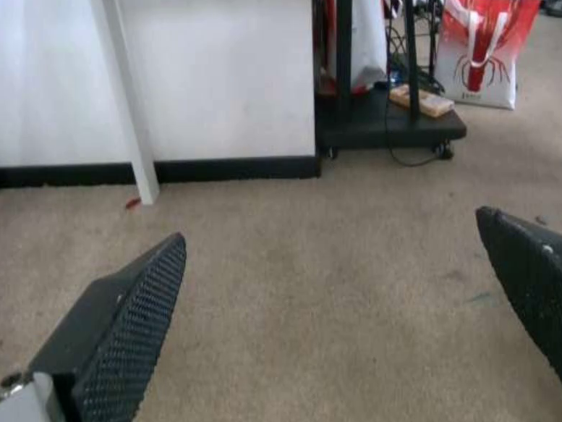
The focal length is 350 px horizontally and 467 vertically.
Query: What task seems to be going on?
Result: Moving an open, empty gripper above the floor
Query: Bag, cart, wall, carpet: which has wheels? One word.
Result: Cart
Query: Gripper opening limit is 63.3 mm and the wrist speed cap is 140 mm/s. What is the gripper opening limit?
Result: The gripper opening limit is 63.3 mm.
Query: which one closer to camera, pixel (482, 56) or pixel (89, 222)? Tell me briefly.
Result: Closer: pixel (89, 222)
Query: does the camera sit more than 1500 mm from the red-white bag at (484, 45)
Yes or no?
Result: No.
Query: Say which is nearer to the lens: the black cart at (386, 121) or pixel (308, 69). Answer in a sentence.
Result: Pixel (308, 69) is closest.
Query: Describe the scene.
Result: An open gripper with dark, ridged fingers is held over a beige carpet. Behind it are a white panel with a black strip along the bottom and a black wheeled stand with cables. A red and white bag with a crayfish-like picture stands at the upper right.
